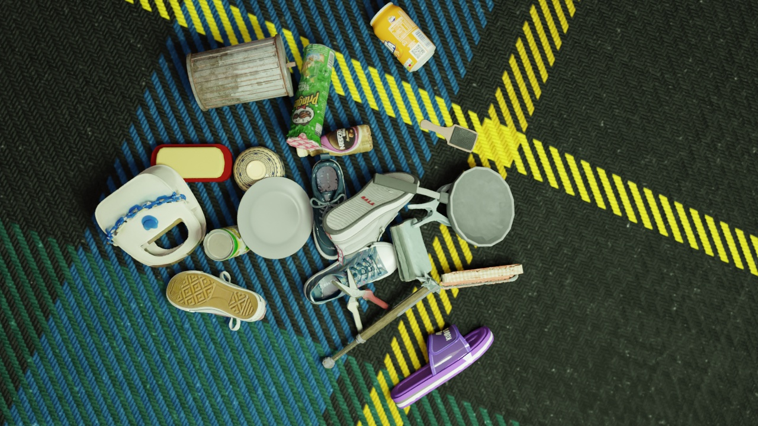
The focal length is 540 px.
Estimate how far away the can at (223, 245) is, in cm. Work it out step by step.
Edge pixels: (203, 250), (241, 238)
Real size parallel to the image plane ≈ 8.5 cm
Size in the image = √((241 - 203)² + (250 - 238)²) = 40 px
Depth = focal length · real size / size in the image = 540 · 8.5 / 40 = 114.8 cm
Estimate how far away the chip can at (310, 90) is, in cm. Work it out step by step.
Edge pixels: (318, 44), (302, 149)
Real size parallel to the image plane ≈ 22.9 cm
Size in the image = √((318 - 302)² + (149 - 44)²) = 106 px
Depth = focal length · real size / size in the image = 540 · 22.9 / 106 = 116.7 cm
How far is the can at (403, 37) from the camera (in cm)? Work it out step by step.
Edge pixels: (379, 10), (425, 62)
Real size parallel to the image plane ≈ 15.5 cm
Size in the image = √((425 - 379)² + (62 - 10)²) = 69 px
Depth = focal length · real size / size in the image = 540 · 15.5 / 69 = 121.3 cm
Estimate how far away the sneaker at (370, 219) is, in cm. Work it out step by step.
Edge pixels: (331, 242), (415, 177)
Real size parallel to the image plane ≈ 23.0 cm
Size in the image = √((415 - 331)² + (242 - 177)²) = 106 px
Depth = focal length · real size / size in the image = 540 · 23.0 / 106 = 117.2 cm
